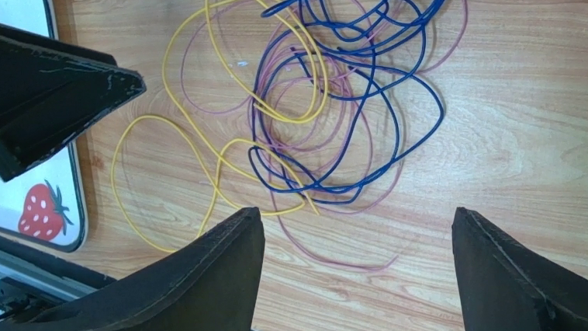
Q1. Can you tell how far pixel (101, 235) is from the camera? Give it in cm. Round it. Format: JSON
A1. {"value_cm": 50}

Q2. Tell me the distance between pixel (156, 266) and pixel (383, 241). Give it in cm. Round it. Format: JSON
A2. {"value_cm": 23}

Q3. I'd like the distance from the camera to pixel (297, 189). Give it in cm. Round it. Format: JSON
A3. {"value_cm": 35}

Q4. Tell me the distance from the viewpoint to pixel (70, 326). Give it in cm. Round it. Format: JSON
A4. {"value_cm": 7}

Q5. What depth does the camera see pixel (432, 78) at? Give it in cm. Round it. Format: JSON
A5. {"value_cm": 27}

